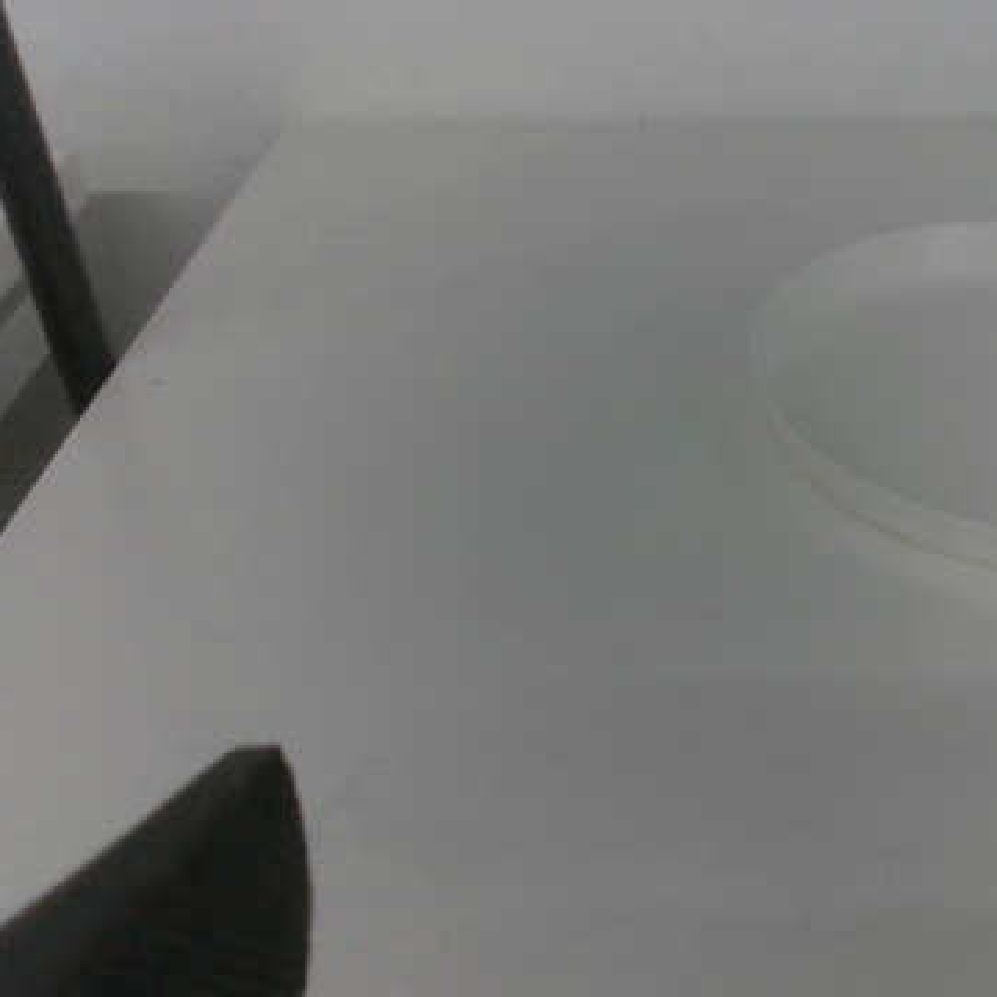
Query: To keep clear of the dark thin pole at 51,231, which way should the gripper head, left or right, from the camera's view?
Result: right
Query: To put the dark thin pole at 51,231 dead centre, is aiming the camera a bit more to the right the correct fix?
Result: no
